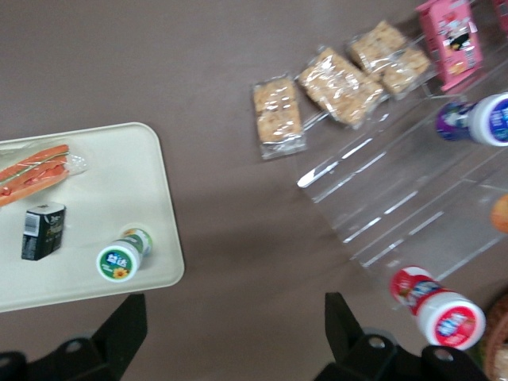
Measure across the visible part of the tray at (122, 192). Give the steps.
Actual size: about 26.8 cm
Edges: (68, 133), (93, 297)
Size in the image = sqrt((93 - 68)^2 + (297 - 133)^2) = 166 px
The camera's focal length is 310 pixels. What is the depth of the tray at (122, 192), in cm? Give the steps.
Distance from the camera = focal length * actual size / size in the image = 310 * 26.8 / 166 = 50.0 cm
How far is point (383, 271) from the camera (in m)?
0.525
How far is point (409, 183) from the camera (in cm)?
49.8
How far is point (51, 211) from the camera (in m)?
0.441
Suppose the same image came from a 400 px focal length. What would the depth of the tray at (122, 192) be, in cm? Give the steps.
Distance from the camera = focal length * actual size / size in the image = 400 * 26.8 / 166 = 64.6 cm
